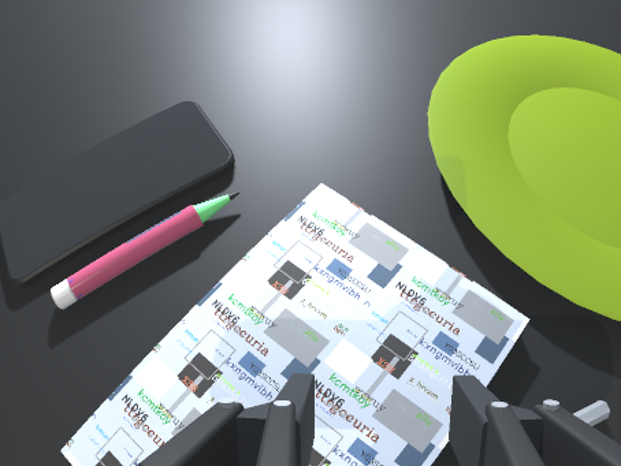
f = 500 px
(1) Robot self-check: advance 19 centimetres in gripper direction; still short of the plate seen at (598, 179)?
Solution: No.
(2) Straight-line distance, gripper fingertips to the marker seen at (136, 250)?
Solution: 15.0 centimetres.
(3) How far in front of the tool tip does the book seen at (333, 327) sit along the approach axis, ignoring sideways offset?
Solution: 5.3 centimetres.
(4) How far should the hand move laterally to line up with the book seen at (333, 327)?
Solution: 1.9 centimetres left.
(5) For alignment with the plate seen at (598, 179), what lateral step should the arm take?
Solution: 13.8 centimetres right.
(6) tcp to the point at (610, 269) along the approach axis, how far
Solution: 7.5 centimetres.
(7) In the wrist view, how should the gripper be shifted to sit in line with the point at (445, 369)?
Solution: 2.9 centimetres right, then 0.1 centimetres up.
